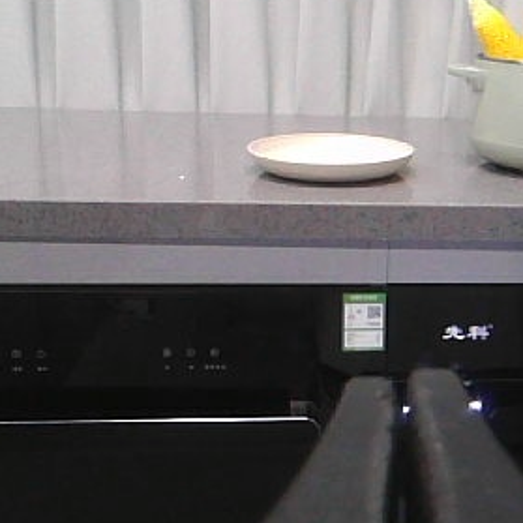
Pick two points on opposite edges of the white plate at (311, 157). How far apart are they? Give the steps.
Physical span: about 17.6 cm
Edges: (252, 157), (411, 157)
Apparent span = 411 - 252 = 159 px
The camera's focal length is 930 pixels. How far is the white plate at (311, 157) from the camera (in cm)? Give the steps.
Distance from the camera = focal length * physical span / apparent span = 930 * 17.6 / 159 = 102.9 cm
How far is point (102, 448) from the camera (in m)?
0.959
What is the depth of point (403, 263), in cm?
92.9
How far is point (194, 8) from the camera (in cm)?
149.4
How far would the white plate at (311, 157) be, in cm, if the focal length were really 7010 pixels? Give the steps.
Distance from the camera = focal length * physical span / apparent span = 7010 * 17.6 / 159 = 775.9 cm
